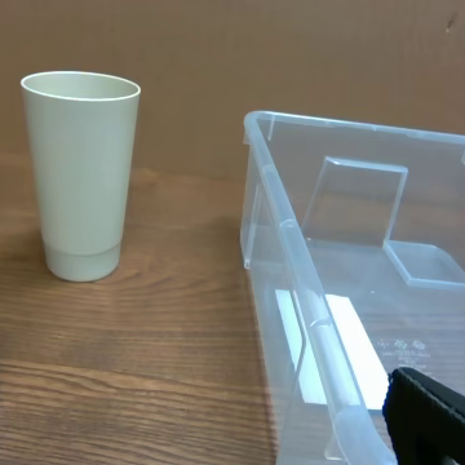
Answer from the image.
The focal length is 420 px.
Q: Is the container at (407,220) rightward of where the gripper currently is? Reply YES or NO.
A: YES
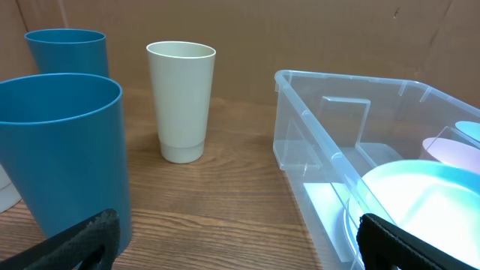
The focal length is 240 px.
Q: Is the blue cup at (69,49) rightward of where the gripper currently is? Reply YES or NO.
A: NO
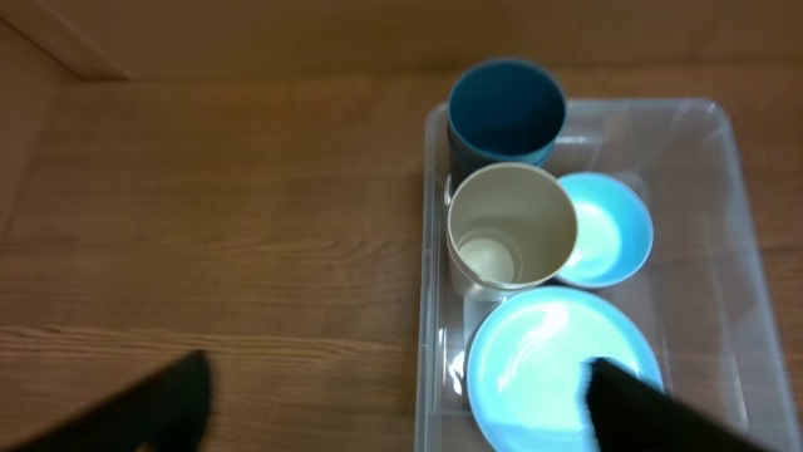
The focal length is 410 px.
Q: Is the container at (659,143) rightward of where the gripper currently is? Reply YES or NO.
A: YES
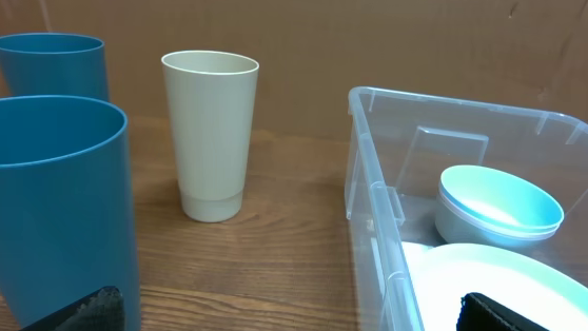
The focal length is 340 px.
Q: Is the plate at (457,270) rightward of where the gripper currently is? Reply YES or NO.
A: YES
